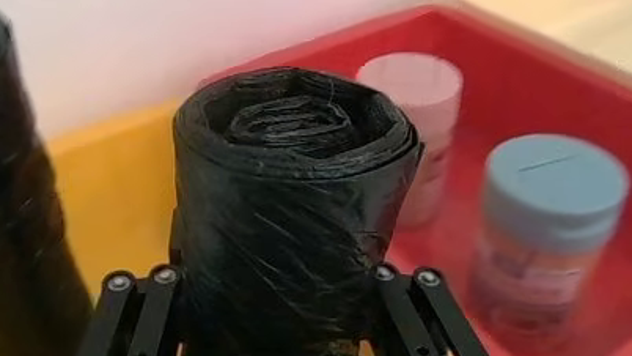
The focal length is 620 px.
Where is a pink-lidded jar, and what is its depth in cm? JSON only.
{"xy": [423, 84], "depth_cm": 29.8}
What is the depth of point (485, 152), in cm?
38.3
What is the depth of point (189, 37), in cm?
38.3
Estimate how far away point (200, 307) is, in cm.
14.0
